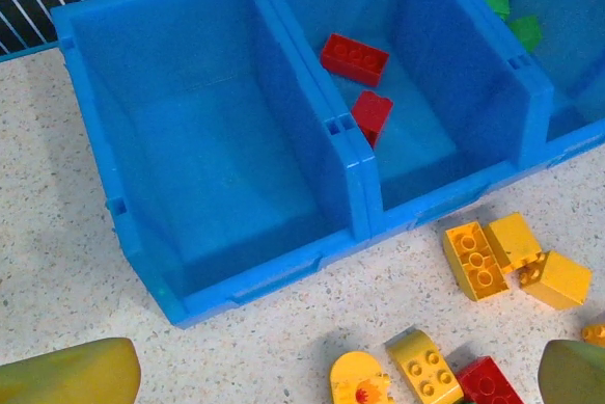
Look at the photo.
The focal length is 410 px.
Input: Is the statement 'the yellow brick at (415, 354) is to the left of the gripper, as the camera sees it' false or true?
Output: false
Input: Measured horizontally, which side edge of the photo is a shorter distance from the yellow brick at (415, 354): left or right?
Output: right
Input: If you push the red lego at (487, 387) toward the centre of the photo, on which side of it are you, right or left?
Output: right
